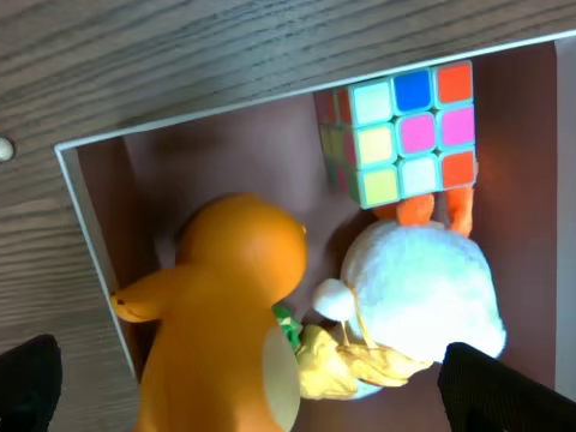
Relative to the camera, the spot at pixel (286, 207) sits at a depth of 23.8 cm.
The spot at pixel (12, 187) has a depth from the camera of 21.0 cm.
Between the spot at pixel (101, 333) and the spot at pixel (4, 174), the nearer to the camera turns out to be the spot at pixel (4, 174).
